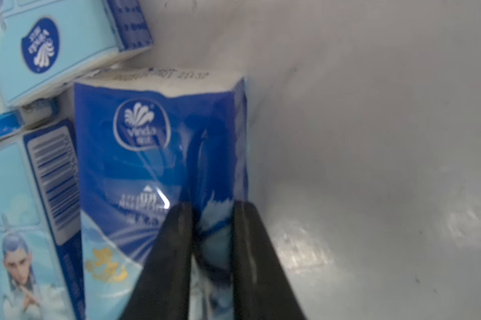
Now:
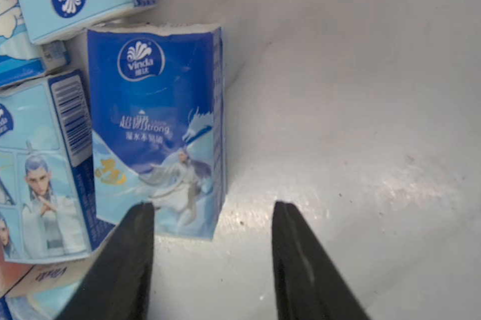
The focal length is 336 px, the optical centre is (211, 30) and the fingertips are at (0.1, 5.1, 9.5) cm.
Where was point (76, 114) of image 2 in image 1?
[61, 176]
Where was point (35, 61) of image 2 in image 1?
[9, 116]
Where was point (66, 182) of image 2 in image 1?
[50, 267]
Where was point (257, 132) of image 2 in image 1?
[286, 192]
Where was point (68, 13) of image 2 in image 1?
[41, 67]
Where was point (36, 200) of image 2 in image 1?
[17, 291]
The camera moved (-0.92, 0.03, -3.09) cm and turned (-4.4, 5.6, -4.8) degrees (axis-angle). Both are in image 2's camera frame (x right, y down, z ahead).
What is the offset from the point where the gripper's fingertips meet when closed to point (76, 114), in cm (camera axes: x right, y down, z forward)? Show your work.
In image 1: (61, 176)
Lens distortion: small
Corrected for the turn = (61, 176) rotated by (4.4, -5.6, 4.8) degrees = (14, 138)
Shift in x = 14 - 76 = -62 px
Pixels from centre = 14 - 211 = -197 px
Depth = (focal length * move right - pixels from centre * move ahead) / shift = (336 * (-0.92) - (-197) * (-3.09)) / (-62) = (-309.12 - 608.73) / (-62) = -917.85 / (-62) = 14.8 cm
Right of the camera: about -5.9 cm
Down from the camera: about 3.4 cm
Offset = (right, down, depth) - fingertips = (-5.9, 3.4, 14.8) - (0.1, 5.1, 9.5) = (-6.0, -1.7, 5.3) cm
If I closed now, would that point be between the fingertips? no
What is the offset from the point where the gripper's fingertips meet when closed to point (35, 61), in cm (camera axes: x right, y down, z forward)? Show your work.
In image 1: (9, 116)
Lens distortion: small
Corrected for the turn = (9, 116) rotated by (4.4, -5.6, 4.8) degrees = (-41, 74)
Shift in x = -41 - 35 = -76 px
Pixels from centre = -41 - 211 = -252 px
Depth = (focal length * move right - pixels from centre * move ahead) / shift = (336 * (-0.92) - (-252) * (-3.09)) / (-76) = (-309.12 - 778.68) / (-76) = -1087.8 / (-76) = 14.3 cm
Right of the camera = (x - centre x) * depth / focal length = (35 - 211) * 14.3 / 336 = -7.5 cm
Down from the camera = (y - centre y) * depth / focal length = (61 - 30) * 14.3 / 336 = 1.3 cm
Offset = (right, down, depth) - fingertips = (-7.5, 1.3, 14.3) - (0.1, 5.1, 9.5) = (-7.6, -3.8, 4.8) cm
If I closed now, would that point be between the fingertips? no
